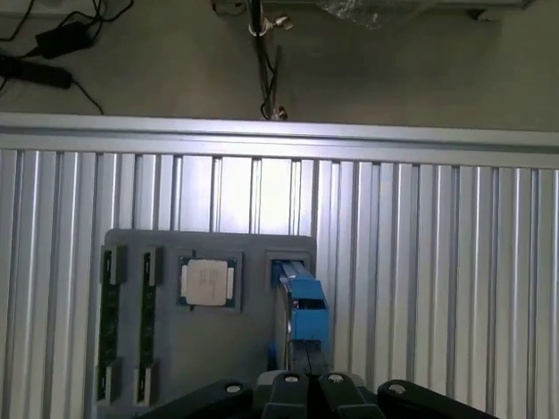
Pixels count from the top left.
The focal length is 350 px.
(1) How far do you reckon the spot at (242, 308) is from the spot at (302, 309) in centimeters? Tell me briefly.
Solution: Approximately 16.3 cm.
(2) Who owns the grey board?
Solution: I can't tell from the photo who owns the grey board.
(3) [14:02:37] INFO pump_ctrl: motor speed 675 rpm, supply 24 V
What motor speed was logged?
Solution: 675 rpm
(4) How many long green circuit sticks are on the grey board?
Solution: Two
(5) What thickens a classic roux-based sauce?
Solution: Flour cooked in fat
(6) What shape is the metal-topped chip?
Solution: The chip is roughly square.
